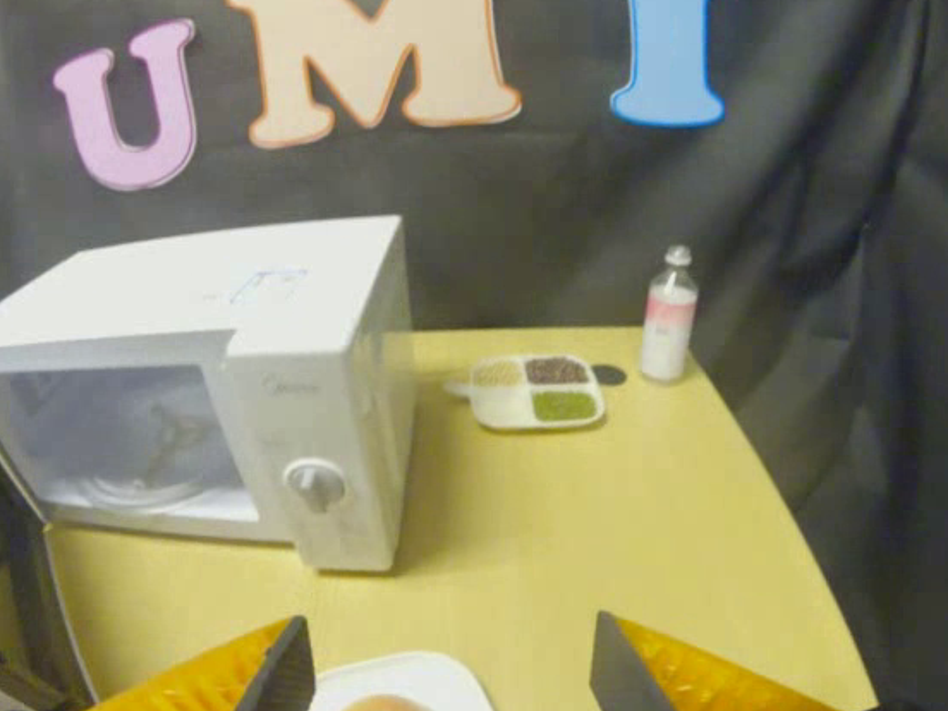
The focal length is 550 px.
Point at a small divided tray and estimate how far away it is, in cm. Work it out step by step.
Pixel: (529, 392)
Endpoints: (452, 391), (600, 391)
Size in pixels = 600 - 452 = 148 px
True size ≈ 18.7 cm
Depth = focal length · true size / size in pixels = 550 · 18.7 / 148 = 69.5 cm
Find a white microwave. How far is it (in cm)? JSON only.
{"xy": [170, 397], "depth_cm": 63.5}
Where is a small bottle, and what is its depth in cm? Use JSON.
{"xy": [667, 328], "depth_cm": 64.4}
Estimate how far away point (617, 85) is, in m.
0.596
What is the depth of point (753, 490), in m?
0.501
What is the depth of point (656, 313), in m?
0.645
